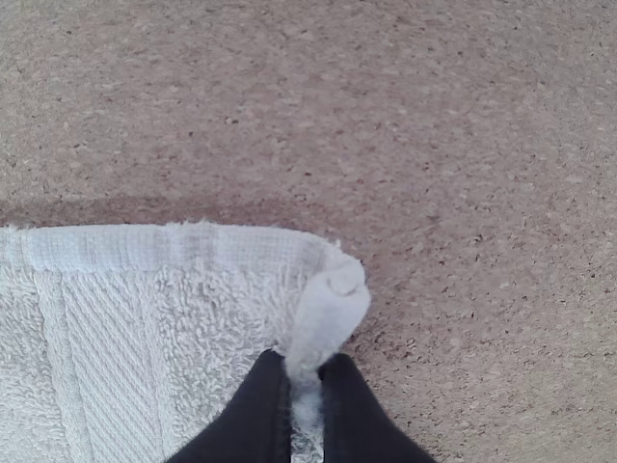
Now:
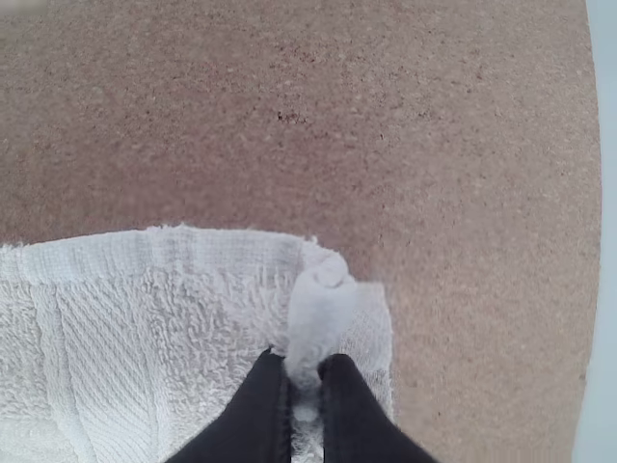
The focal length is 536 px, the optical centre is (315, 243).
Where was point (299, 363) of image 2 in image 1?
moved
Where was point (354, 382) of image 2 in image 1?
on the gripper
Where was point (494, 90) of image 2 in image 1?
out of view
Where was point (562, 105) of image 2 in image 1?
out of view
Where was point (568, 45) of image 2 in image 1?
out of view
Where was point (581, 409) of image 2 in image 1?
out of view
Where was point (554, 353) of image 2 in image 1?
out of view
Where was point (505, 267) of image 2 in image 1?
out of view
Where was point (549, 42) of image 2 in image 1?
out of view
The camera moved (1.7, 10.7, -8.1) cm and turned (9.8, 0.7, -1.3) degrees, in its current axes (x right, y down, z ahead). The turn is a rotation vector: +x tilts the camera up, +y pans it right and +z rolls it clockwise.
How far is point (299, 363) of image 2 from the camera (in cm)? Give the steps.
Same point in image 1: it moved, so can't triangulate
Estimated depth ≈ 9.4 cm
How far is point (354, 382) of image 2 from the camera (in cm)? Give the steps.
Same point in image 1: it moves with the camera, so can't triangulate
Estimated depth ≈ 7.7 cm
